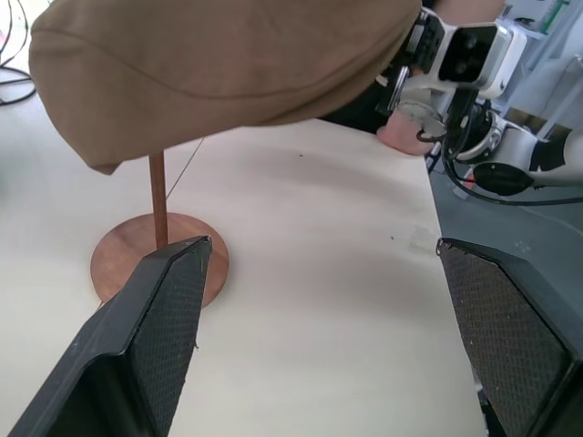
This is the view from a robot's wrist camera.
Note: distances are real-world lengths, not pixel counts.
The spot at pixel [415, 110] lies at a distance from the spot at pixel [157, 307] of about 386 millimetres.
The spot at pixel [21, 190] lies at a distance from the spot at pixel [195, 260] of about 394 millimetres.
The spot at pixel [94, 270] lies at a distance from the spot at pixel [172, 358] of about 302 millimetres.
